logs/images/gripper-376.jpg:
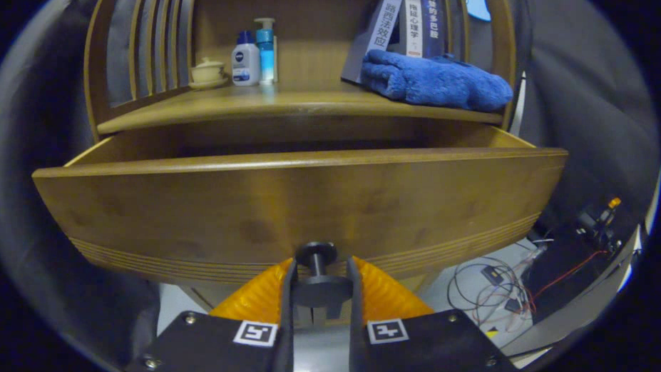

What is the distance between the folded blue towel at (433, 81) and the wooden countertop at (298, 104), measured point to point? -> 5.5 inches
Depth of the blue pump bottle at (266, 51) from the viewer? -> 15.5 inches
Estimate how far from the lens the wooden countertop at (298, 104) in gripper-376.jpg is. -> 8.0 inches
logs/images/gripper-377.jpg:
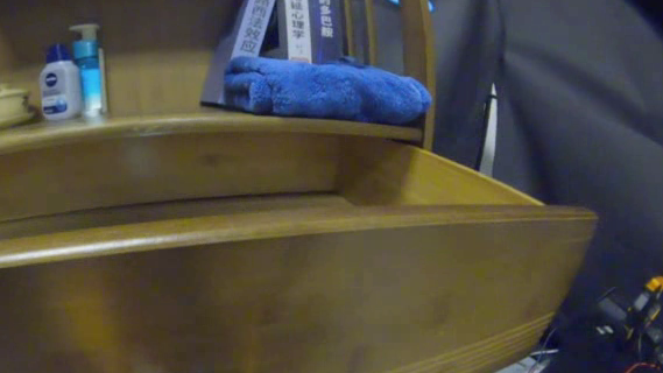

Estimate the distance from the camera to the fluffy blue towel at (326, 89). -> 12.4 inches
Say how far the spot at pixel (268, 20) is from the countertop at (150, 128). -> 12.5 inches
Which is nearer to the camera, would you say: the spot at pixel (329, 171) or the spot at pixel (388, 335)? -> the spot at pixel (388, 335)
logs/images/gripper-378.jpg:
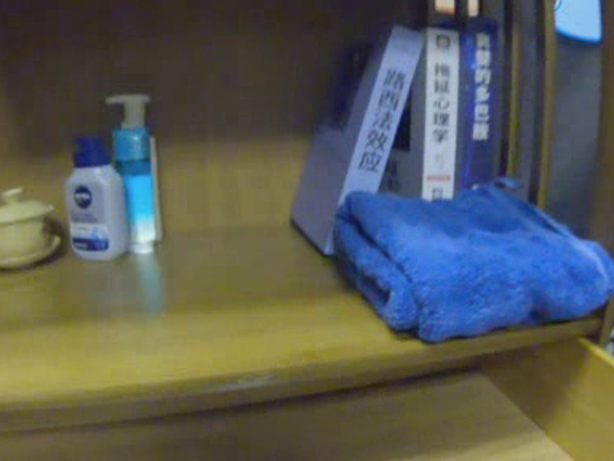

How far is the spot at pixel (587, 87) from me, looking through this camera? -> 31.5 inches
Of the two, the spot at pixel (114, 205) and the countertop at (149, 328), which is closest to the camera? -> the countertop at (149, 328)
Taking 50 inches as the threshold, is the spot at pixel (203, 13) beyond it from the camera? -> no
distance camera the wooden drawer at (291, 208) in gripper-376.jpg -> 5.0 inches
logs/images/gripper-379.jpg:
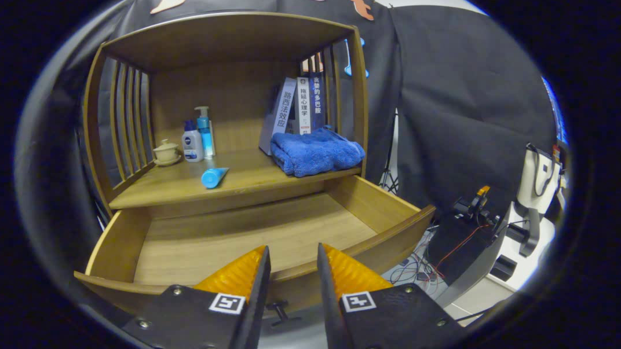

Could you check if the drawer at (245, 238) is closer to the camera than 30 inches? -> yes
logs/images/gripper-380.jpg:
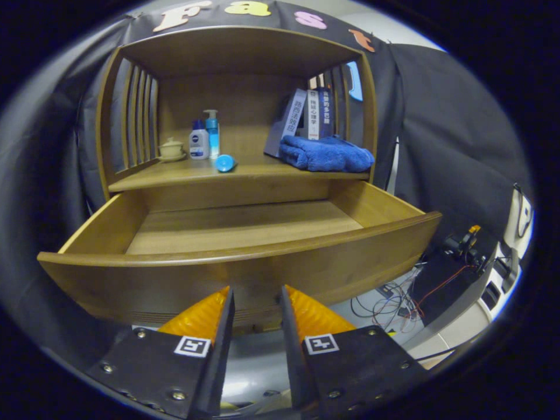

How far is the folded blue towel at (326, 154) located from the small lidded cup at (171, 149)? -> 16.7 inches
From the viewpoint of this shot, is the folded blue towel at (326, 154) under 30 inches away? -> yes
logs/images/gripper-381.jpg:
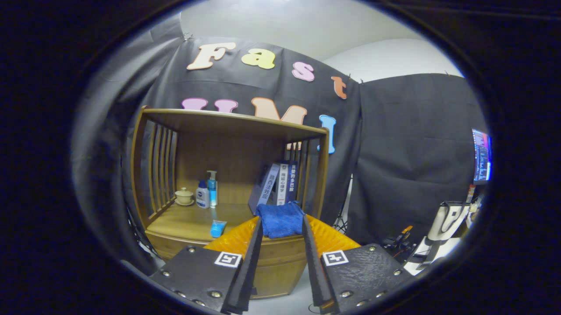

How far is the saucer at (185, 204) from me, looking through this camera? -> 18.7 inches
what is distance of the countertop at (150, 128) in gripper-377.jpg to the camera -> 10.3 inches
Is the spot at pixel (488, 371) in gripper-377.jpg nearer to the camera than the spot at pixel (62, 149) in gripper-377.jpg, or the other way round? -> the spot at pixel (488, 371) in gripper-377.jpg
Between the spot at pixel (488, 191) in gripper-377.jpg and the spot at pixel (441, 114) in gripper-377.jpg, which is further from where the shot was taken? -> the spot at pixel (441, 114) in gripper-377.jpg
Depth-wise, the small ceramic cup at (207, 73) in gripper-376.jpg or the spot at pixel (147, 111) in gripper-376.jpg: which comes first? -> the spot at pixel (147, 111) in gripper-376.jpg
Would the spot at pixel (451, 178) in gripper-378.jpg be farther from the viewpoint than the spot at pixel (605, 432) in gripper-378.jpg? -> yes
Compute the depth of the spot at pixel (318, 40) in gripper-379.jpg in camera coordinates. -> 15.1 inches
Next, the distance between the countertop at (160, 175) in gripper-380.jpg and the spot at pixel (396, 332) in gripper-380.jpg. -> 47.5 inches
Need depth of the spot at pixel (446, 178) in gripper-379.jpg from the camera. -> 35.8 inches
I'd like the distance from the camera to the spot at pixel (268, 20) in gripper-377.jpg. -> 19.2 inches
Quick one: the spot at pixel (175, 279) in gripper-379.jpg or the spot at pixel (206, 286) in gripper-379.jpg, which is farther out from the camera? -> the spot at pixel (175, 279) in gripper-379.jpg
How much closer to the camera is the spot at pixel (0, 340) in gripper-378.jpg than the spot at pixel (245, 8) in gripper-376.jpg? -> 2.2 inches
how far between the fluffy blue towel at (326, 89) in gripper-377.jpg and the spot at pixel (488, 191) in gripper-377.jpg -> 6.1 inches
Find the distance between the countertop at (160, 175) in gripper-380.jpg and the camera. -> 12.2 inches
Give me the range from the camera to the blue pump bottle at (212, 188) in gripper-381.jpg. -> 21.6 inches
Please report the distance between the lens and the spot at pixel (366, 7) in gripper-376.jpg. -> 15.4 inches
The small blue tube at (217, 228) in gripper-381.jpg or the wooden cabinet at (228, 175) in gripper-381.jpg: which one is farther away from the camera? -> the wooden cabinet
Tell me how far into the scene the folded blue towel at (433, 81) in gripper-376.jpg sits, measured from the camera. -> 7.9 inches
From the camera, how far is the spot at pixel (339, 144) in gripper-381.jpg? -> 40.2 inches
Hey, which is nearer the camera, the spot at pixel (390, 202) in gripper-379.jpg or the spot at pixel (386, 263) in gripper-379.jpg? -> the spot at pixel (386, 263) in gripper-379.jpg
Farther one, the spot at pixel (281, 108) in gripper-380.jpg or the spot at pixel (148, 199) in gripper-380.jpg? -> the spot at pixel (281, 108) in gripper-380.jpg
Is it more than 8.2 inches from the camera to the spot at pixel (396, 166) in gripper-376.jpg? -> no
